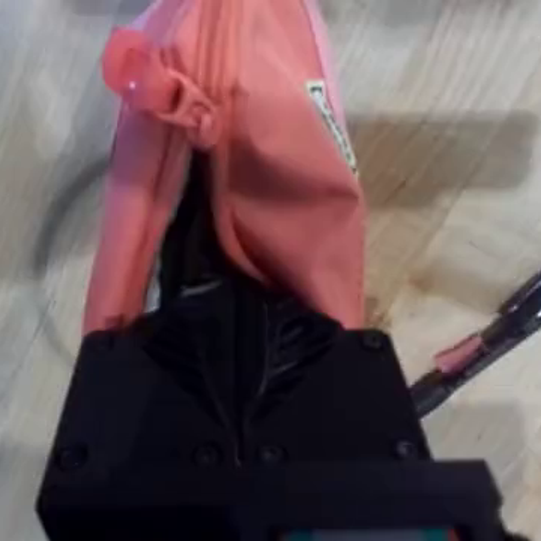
<question>What gripper opening do I need for the pinkish clip? Use metres. Use a full sentence.</question>
<answer>The pinkish clip has a width of 0.017 m.</answer>
<question>How much distance separates the camera from the pinkish clip? Use metres. Use a full sentence.</question>
<answer>From the lens, the pinkish clip is about 0.170 m away.</answer>
